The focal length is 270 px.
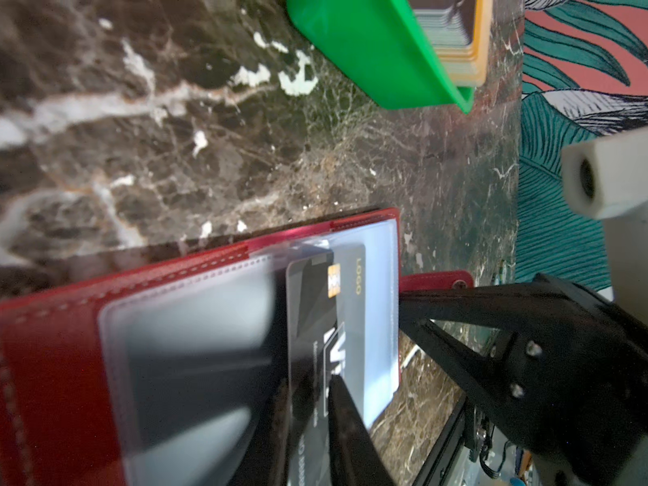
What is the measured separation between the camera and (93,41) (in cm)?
5.6

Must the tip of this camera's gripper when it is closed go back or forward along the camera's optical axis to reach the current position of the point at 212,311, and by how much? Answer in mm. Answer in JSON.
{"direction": "back", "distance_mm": 21}

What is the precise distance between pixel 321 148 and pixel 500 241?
0.40 metres

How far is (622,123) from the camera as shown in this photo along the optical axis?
0.48 m

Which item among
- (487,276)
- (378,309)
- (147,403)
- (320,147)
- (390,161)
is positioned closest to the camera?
(147,403)

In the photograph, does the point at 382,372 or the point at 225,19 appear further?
the point at 382,372

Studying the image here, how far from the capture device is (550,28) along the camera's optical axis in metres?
0.52

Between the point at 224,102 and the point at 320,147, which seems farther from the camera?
the point at 320,147

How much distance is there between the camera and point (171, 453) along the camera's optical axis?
2.68 inches

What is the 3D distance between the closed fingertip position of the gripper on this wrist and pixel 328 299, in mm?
31

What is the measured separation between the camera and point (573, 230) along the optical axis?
54.5cm

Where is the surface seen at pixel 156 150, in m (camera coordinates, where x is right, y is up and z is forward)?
(-0.044, 0.023, 0.067)

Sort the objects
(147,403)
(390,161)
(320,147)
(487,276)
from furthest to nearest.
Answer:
1. (487,276)
2. (390,161)
3. (320,147)
4. (147,403)

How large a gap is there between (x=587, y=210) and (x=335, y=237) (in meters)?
0.12

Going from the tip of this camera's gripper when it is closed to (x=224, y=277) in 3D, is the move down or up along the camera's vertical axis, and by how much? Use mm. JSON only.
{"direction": "up", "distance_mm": 39}

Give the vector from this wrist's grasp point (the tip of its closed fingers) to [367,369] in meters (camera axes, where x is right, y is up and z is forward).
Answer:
(0.028, -0.008, 0.038)

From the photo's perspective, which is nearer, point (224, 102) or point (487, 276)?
point (224, 102)

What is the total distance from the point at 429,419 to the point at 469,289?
13.7cm

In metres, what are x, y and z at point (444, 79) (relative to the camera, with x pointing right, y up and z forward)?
(0.046, 0.059, 0.106)

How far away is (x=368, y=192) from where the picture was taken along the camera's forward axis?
5.68 inches

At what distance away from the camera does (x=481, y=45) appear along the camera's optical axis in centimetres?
12.1

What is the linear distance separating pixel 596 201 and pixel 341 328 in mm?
118

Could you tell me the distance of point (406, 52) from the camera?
0.10 metres

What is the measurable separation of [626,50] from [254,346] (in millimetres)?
715

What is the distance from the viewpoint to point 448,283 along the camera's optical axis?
0.18 metres

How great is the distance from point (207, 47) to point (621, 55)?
0.69 metres

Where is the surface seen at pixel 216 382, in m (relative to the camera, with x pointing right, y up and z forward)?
(-0.031, -0.037, 0.076)
